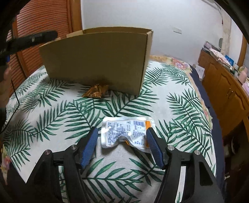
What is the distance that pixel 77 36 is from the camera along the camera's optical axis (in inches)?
5.02

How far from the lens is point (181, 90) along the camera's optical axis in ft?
0.707

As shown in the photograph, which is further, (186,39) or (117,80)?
(186,39)

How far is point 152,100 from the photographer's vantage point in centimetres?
18.8

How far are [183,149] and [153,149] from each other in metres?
0.075

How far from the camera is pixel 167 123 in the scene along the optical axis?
152 millimetres

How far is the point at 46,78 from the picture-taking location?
26.2 centimetres

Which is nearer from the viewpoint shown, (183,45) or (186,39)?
(186,39)

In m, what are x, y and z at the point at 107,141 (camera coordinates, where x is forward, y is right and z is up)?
(0.116, -0.018, -0.050)

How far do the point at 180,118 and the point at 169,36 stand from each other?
189.6 cm

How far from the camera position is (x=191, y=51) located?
1344mm

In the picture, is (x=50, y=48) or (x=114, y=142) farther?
(x=50, y=48)

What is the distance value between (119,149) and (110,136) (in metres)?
0.024

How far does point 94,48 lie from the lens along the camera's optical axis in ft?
0.461

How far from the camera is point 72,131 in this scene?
5.46 inches

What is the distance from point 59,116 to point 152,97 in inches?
7.64

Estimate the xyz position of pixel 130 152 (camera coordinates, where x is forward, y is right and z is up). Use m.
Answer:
(0.121, 0.012, -0.068)
